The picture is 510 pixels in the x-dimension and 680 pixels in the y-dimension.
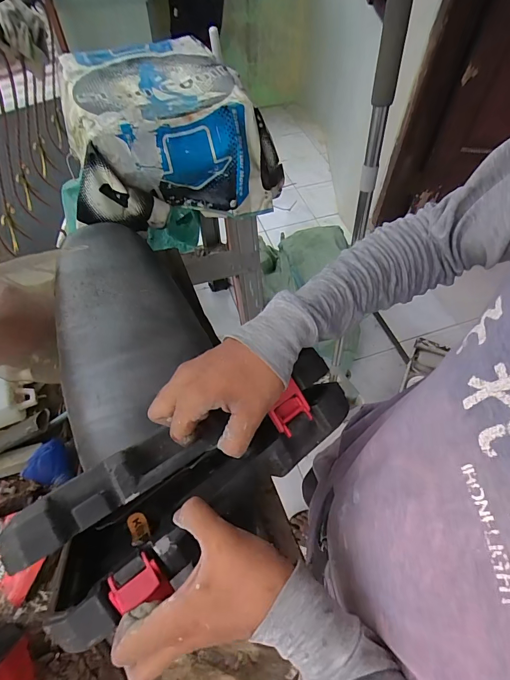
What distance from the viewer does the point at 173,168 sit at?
782 mm

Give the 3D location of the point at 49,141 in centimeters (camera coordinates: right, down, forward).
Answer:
(-100.8, -97.6, 182.7)

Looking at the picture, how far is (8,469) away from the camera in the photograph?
61.4 centimetres

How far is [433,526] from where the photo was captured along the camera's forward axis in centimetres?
23.0

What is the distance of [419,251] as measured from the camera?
0.359m

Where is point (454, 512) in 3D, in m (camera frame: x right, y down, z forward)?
(0.117, 0.101, 0.218)

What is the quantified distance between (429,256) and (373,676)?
1.080 ft

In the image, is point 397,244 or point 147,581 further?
point 397,244

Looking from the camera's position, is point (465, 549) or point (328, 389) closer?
point (465, 549)

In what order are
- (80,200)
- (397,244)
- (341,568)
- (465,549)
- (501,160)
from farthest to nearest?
(80,200) > (397,244) > (341,568) > (501,160) > (465,549)

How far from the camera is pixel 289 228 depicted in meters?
2.110

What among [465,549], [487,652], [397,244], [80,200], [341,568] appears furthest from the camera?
[80,200]

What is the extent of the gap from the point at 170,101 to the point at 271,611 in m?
0.895

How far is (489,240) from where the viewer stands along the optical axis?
11.84 inches

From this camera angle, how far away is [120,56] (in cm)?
93.2

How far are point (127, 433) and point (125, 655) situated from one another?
1.050 feet

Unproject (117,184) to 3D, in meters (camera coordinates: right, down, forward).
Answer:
(-0.277, -0.312, 0.746)

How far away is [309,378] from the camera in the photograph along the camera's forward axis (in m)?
0.352

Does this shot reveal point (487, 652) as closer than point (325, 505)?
Yes

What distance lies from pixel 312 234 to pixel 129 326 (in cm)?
99.1

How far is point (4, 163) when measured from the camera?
138.2 cm

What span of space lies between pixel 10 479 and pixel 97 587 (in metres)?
0.466

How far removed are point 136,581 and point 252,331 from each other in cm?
20.6
